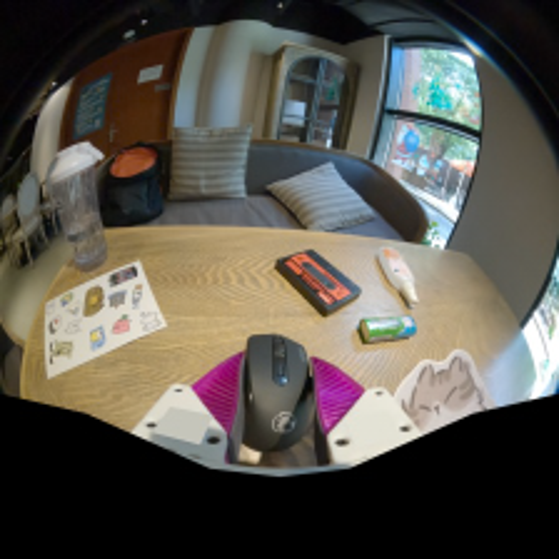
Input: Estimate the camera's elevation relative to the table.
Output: 8.5 inches
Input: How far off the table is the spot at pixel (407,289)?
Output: 0.8 inches
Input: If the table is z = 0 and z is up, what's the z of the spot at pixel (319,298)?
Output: 0.6 inches
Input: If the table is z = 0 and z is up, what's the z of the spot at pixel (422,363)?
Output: 0.0 inches
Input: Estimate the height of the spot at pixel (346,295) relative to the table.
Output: 0.6 inches
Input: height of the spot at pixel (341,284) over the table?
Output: 0.7 inches
